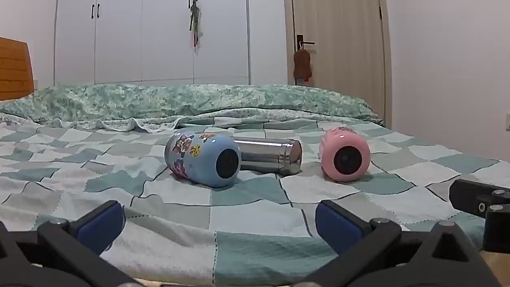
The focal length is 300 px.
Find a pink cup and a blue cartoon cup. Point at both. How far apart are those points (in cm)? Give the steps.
Pink cup: at (344, 151), depth ≈ 44.0 cm
Blue cartoon cup: at (206, 158), depth ≈ 43.7 cm
Gap in the image plane ≈ 21.0 cm
Depth gap = 44.0 − 43.7 = 0.3 cm
Distance = √(gap in the image plane² + depth gap²) = √(21.0² + 0.3²) = 21.0 cm
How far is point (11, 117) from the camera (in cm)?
112.5
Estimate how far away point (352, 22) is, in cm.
223.5
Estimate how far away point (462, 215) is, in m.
0.248
